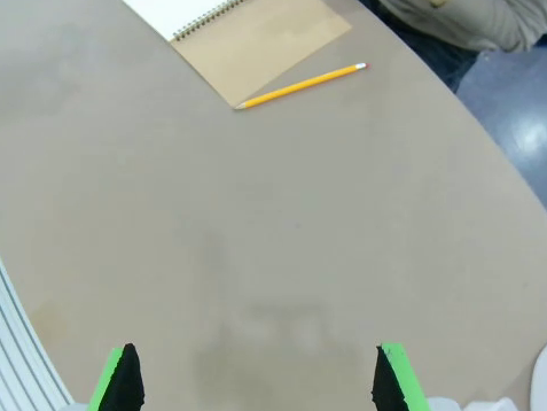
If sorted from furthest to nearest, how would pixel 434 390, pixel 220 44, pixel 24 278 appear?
pixel 220 44 > pixel 24 278 > pixel 434 390

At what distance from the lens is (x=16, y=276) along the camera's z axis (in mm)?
432

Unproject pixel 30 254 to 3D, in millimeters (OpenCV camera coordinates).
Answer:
(-292, 54, 440)

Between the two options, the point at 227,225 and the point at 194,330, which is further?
the point at 227,225

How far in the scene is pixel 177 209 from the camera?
0.457 meters

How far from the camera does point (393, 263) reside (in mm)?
440

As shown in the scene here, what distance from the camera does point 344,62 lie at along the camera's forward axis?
0.518 metres

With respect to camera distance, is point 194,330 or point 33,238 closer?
point 194,330

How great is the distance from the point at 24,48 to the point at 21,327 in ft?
1.432

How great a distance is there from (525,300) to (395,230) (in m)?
0.188

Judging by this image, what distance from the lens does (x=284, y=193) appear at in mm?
463

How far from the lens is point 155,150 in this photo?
0.478m

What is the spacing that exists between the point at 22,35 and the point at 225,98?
374 mm

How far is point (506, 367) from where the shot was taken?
40.2 centimetres

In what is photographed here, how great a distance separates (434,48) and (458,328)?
0.538m

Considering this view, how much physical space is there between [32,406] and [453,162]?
0.693 m

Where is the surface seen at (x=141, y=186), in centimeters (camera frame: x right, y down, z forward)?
(-15.2, -2.3, 46.5)

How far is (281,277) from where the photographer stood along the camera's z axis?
0.435 metres

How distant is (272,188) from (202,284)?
130 millimetres

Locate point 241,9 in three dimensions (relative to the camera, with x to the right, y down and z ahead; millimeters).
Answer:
(-44, -278, 545)

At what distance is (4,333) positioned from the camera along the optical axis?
1.790 feet

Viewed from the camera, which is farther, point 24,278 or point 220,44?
point 220,44

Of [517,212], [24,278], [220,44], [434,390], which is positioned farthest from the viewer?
[220,44]
